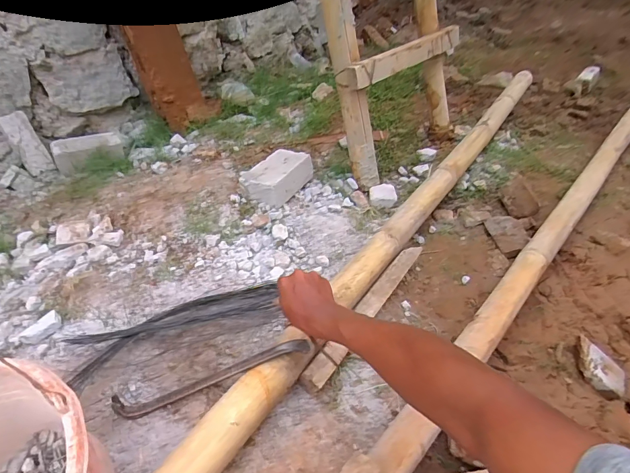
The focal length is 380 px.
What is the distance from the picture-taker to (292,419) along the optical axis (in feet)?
1.97

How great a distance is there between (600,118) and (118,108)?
6.324 ft

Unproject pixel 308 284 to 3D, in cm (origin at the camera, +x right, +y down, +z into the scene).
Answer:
(-0.8, 6.7, 53.2)

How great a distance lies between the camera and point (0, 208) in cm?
109.6

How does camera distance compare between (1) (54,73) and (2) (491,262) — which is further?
(1) (54,73)

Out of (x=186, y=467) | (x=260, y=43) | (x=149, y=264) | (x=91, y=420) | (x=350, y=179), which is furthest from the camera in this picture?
(x=260, y=43)

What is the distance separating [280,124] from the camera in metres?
1.45

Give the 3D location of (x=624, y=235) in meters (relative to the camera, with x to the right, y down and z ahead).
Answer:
(0.824, -0.002, 1.016)

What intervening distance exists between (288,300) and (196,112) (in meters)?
1.19

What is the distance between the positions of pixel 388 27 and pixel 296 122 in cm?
142.9

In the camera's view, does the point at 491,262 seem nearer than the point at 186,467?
No

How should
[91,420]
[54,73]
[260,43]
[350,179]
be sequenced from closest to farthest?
[91,420], [350,179], [54,73], [260,43]

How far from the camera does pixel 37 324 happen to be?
0.71 metres

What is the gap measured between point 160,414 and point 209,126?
3.638ft

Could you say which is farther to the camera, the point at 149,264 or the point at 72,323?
the point at 149,264

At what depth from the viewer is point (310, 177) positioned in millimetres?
1133

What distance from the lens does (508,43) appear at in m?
2.33

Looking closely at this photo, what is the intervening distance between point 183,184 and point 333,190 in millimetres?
435

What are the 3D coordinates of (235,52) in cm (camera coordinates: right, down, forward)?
(-37.4, -86.7, 179.3)

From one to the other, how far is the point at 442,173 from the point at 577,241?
38.0 centimetres

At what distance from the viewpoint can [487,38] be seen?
2.27 metres

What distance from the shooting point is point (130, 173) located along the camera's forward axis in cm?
125.5

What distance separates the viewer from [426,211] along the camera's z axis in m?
0.94
